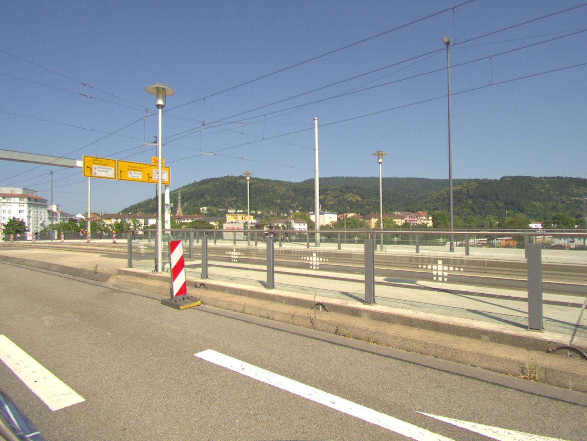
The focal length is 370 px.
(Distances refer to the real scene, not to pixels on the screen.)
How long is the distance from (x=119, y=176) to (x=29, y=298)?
32.7 m

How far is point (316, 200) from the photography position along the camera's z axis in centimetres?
2797

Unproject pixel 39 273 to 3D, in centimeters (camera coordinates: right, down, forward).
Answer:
(-839, 170, 1211)

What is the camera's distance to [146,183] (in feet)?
130

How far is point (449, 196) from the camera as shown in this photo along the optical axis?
21483 millimetres

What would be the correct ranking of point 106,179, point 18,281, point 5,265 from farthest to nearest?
point 106,179
point 5,265
point 18,281

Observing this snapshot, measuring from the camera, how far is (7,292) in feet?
27.9

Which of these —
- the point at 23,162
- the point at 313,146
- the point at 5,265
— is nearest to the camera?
the point at 5,265

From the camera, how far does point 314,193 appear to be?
1104 inches

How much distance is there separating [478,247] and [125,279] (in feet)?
73.2

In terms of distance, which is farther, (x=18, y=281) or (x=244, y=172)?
(x=244, y=172)

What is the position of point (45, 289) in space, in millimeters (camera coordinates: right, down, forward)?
(-6077, 1628, 8980)

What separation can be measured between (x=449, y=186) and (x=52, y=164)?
32997 millimetres

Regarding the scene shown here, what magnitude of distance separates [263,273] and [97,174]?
3333cm

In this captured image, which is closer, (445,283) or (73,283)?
(445,283)

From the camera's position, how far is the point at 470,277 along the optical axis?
29.3 ft

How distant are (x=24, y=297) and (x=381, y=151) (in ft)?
46.4

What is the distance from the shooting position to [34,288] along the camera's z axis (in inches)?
356

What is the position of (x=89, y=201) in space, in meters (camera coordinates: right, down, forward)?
(-30.89, -2.73, 55.58)

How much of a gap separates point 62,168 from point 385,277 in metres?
35.0

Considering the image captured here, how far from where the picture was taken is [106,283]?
9.68 m

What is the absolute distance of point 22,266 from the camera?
1433 cm
